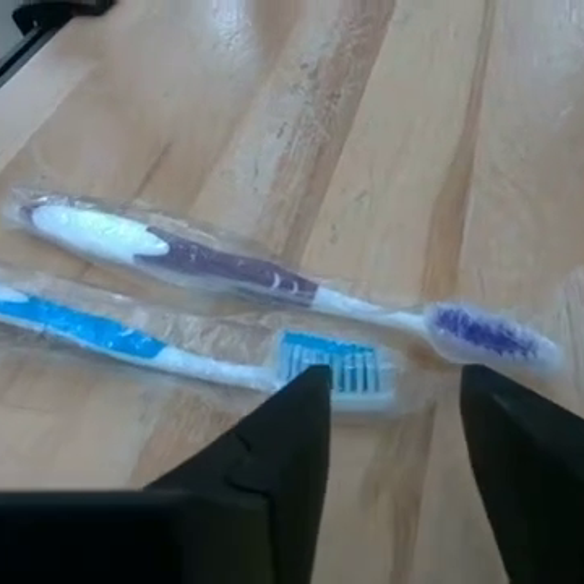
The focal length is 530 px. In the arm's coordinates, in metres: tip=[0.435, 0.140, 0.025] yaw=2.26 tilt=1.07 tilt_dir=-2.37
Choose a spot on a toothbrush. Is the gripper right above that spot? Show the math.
Toothbrush: pixel (474, 338)
Spot straight below the gripper: (403, 433)
Error right in the picture ≈ 0.019 m
Error up in the picture ≈ 0.015 m
Picture right, in the arm's axes = (cos(yaw), sin(yaw)) = (cos(2.26), sin(2.26)) = (-0.636, 0.772)
Picture up, in the arm's axes = (-sin(yaw), cos(yaw)) = (-0.772, -0.636)
Move = error right × picture right + error up × picture up = 0.019 × (-0.636, 0.772) + 0.015 × (-0.772, -0.636) = (-0.024, 0.005) m
Target = tip + move = (0.435, 0.140) + (-0.024, 0.005) = (0.411, 0.145) m
Length of the move = √((-0.024)² + 0.005²) = 0.025 m
Lined up (within 0.02 m)? 0.025 ≥ 0.02, so no
